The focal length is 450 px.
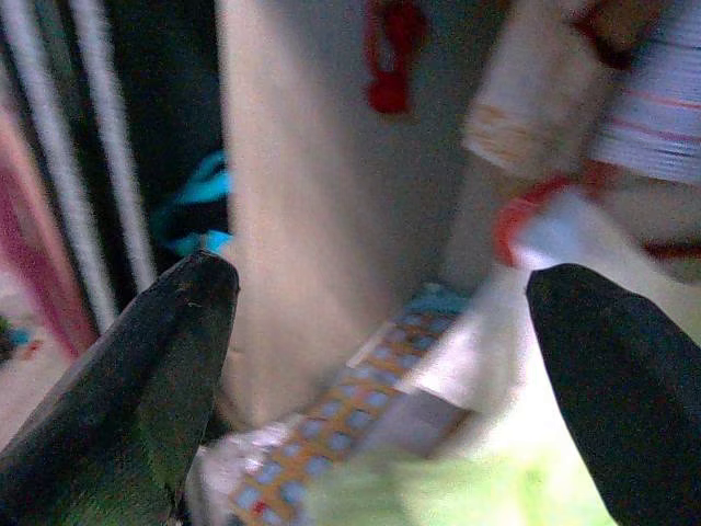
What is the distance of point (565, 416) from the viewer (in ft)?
0.280

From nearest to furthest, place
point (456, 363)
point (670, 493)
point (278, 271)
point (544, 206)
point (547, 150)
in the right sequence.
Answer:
point (670, 493) → point (544, 206) → point (456, 363) → point (547, 150) → point (278, 271)

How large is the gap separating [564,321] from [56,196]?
0.324 m

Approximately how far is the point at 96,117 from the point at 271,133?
14.6 centimetres

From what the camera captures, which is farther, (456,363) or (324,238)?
(324,238)

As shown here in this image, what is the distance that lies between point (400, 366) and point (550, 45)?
42.0cm

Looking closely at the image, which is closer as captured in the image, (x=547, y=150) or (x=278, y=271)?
(x=547, y=150)

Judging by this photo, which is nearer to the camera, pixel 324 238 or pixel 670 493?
pixel 670 493

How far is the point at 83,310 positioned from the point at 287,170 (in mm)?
211

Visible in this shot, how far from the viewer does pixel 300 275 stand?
509mm

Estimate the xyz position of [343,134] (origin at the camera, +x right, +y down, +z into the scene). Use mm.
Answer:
(-8, -124, 444)

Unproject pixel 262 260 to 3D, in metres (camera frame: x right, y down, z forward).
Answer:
(-0.092, 0.003, 0.460)

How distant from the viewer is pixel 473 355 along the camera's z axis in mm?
223

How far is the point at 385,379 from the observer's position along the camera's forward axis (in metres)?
0.590

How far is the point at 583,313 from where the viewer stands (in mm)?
78

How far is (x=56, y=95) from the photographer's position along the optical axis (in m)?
0.262

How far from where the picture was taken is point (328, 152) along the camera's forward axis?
444mm

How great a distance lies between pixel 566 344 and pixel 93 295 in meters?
0.355

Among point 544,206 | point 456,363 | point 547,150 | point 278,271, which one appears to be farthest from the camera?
point 278,271

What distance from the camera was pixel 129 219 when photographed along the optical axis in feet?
1.071

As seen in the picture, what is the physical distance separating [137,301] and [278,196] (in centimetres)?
36.8

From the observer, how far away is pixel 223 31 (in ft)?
1.082

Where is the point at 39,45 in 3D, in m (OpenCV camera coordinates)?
(-0.173, -0.118, 0.246)
